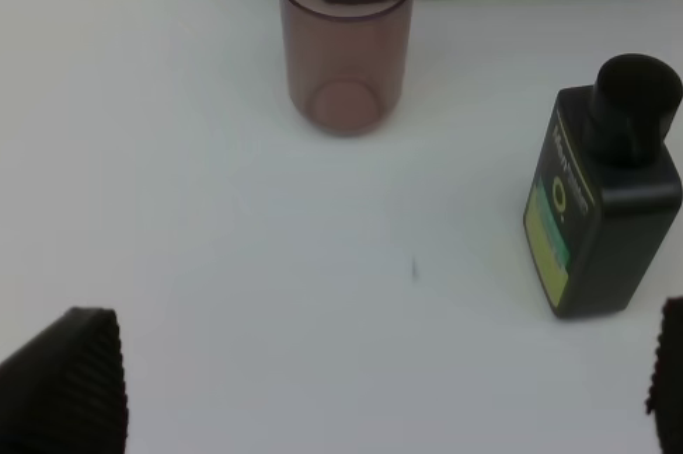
Operator: For the cup at (x=345, y=30), what's the left/right correction for the gripper? No need to be exact.
Robot: My estimate is 1 centimetre to the left.
